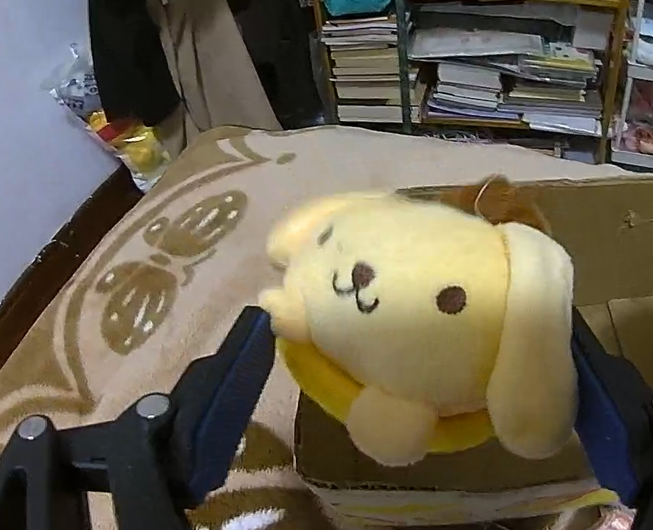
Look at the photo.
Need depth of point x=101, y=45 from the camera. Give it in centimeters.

83.2

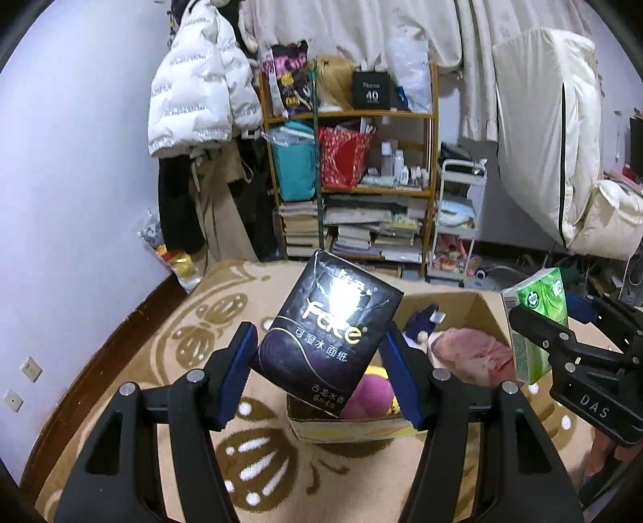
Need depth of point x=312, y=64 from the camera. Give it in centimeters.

77.0

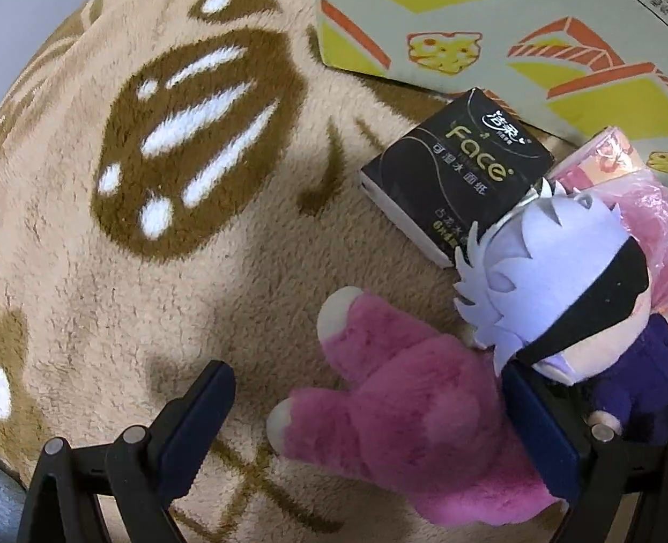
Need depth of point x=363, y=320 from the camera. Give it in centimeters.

10.3

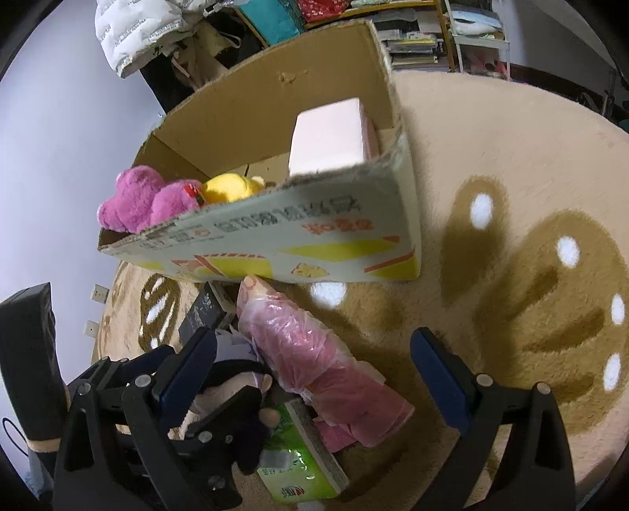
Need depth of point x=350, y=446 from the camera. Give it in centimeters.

12.5

